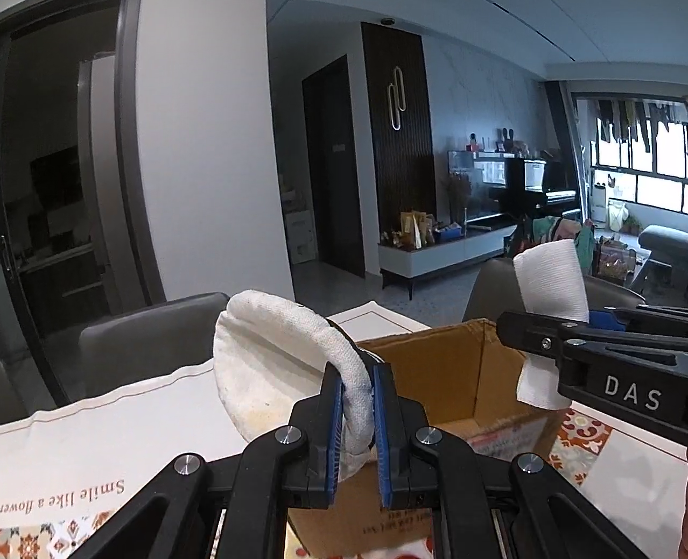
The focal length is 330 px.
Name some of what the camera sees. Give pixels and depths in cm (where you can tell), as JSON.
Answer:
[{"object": "box", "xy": [442, 369], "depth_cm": 33.6}, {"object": "cloth", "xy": [553, 273]}, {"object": "padded pot holder", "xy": [274, 353], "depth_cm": 13.8}]

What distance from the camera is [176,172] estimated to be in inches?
45.43

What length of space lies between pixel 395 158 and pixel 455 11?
1652mm

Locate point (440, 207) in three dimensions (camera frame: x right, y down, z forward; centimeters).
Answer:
(89.4, -67.6, 294.6)

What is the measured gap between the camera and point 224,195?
128.3cm

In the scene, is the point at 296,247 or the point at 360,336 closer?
the point at 360,336

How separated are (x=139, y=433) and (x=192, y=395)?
0.381 feet

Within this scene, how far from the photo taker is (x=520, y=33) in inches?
96.29

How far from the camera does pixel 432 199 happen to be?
2.880 meters

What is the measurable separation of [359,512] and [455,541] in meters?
0.189

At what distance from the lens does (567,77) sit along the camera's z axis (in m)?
3.059

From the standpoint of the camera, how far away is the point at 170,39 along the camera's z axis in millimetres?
956

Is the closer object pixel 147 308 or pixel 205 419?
pixel 205 419

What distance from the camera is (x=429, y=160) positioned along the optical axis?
9.064 feet

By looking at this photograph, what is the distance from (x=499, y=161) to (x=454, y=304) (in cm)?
191.6

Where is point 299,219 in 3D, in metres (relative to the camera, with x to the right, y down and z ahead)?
(-0.498, -0.659, 3.602)

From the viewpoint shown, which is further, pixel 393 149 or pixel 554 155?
pixel 554 155

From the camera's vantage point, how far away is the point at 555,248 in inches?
4.49
